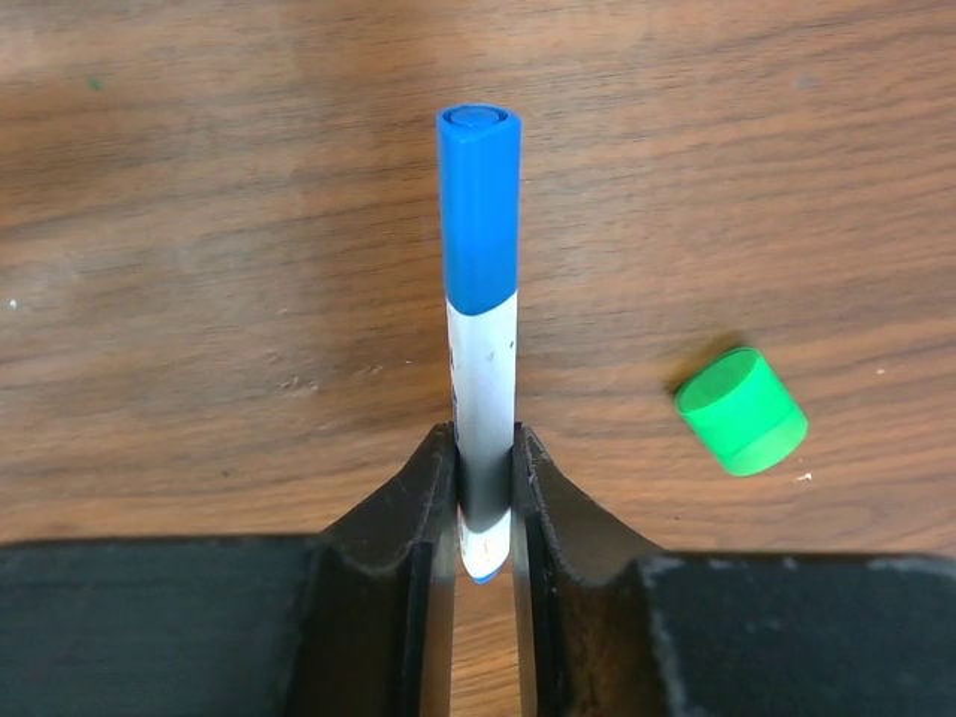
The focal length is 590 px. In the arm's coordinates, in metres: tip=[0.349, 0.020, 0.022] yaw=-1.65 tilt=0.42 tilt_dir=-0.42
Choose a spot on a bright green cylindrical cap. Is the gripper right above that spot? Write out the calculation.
Bright green cylindrical cap: at (735, 404)
Going straight down, the gripper lands at: (484, 438)
Offset right in the image ≈ 0.066 m
Offset up in the image ≈ 0.006 m
Image right, in the arm's axes = (cos(yaw), sin(yaw)) = (cos(-1.65), sin(-1.65)) = (-0.079, -0.997)
Image up, in the arm's axes = (-sin(yaw), cos(yaw)) = (0.997, -0.079)
Move = offset right × image right + offset up × image up = 0.066 × (-0.079, -0.997) + 0.006 × (0.997, -0.079) = (0.001, -0.066) m
Goal = tip + move = (0.349, 0.020) + (0.001, -0.066) = (0.350, -0.046) m
Distance to move = √(0.001² + (-0.066)²) = 0.066 m
Lined up (within 0.02 m)? 0.066 ≥ 0.02, so no
